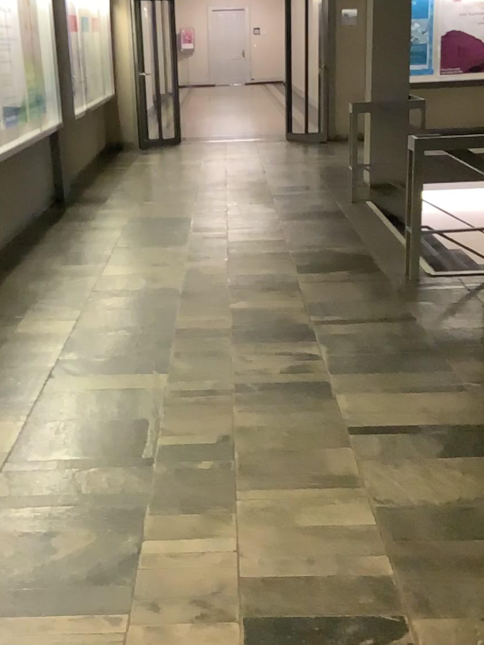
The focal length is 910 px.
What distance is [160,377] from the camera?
13.9 feet

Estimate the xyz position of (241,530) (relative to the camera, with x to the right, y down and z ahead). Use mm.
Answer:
(-3, 669, 2933)

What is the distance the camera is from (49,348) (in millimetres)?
4648

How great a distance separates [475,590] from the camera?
8.50 feet

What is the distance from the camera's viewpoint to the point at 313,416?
379cm

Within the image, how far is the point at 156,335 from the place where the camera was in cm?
479

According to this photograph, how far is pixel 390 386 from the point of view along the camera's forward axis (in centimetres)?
408

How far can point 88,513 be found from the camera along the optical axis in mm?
3059

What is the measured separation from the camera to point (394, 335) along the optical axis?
4707mm

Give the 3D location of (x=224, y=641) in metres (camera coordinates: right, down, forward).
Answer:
(-0.05, 0.83, 2.39)

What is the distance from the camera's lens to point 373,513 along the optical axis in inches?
119
